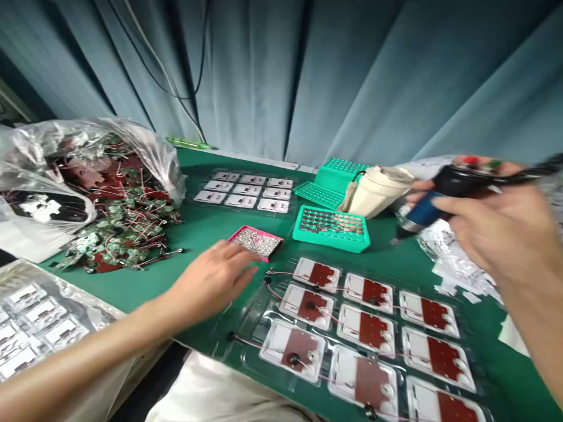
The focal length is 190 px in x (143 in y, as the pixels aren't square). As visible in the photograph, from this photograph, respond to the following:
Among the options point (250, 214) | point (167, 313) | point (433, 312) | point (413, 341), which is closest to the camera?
point (167, 313)

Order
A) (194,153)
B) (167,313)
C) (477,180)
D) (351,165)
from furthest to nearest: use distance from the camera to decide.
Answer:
(194,153) > (351,165) > (477,180) > (167,313)

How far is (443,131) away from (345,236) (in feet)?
1.388

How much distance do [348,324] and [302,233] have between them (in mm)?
180

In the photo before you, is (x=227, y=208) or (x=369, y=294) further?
(x=227, y=208)

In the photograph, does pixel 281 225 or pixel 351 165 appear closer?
pixel 281 225

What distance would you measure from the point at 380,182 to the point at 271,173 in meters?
0.308

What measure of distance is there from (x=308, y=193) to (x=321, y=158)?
8.77 inches

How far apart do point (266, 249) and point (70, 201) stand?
0.384m

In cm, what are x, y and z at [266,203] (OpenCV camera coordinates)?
(-3.9, -2.3, 45.0)

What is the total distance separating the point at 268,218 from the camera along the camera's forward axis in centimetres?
41.6

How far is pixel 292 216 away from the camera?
0.431 metres

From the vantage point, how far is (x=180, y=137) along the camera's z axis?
720mm

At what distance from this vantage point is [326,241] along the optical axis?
1.153 feet

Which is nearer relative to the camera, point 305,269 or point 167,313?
point 167,313

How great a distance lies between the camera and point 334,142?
58.6 cm

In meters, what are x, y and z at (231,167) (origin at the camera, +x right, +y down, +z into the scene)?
(-0.162, -0.187, 0.578)

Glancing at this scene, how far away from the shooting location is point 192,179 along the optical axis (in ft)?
1.665

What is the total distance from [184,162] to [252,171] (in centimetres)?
23.1

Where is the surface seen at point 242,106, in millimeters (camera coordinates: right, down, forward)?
(-118, -419, 550)

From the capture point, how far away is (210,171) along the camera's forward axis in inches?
21.36

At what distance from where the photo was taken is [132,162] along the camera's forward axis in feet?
1.058

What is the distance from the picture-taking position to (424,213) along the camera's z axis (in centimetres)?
23.2
